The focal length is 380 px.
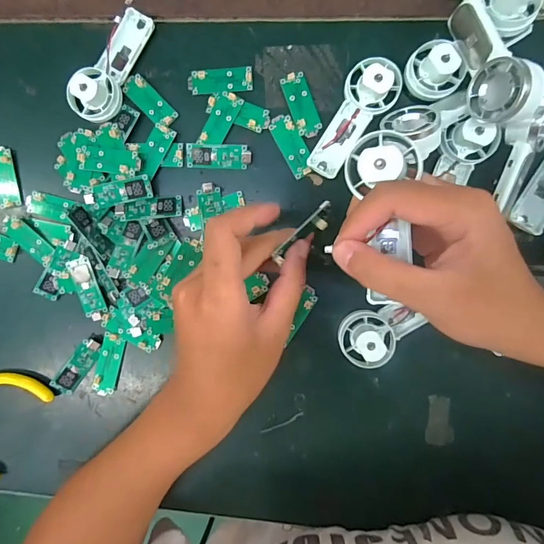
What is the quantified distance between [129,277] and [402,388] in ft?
0.751

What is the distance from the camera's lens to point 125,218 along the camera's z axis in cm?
29.4

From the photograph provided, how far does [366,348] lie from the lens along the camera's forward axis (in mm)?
280

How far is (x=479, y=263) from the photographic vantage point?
0.188 meters

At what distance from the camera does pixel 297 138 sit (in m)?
0.289

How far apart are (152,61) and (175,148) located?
76 mm

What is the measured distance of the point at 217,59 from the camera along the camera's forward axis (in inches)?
11.31

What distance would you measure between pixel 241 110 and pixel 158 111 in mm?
68

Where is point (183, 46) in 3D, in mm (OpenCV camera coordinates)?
(-73, -184, 288)

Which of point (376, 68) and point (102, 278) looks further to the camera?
point (102, 278)

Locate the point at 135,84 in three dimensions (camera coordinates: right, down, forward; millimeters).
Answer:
(-111, -152, 287)

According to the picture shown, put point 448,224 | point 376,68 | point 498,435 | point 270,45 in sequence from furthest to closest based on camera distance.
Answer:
point 498,435, point 270,45, point 376,68, point 448,224

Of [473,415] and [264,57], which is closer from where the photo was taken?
[264,57]

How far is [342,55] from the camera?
283mm

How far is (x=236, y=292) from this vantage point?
0.199m

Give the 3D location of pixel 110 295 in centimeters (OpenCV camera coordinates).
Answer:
(-13.1, 1.8, 30.7)

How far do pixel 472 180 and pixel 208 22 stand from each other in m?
0.239

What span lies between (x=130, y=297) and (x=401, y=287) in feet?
0.677

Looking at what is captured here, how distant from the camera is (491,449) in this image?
1.033 ft

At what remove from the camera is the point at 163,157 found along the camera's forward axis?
0.296 metres

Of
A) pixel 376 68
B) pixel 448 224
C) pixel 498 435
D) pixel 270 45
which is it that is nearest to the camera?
pixel 448 224

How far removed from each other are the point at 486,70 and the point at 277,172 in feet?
0.507

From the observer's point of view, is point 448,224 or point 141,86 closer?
point 448,224
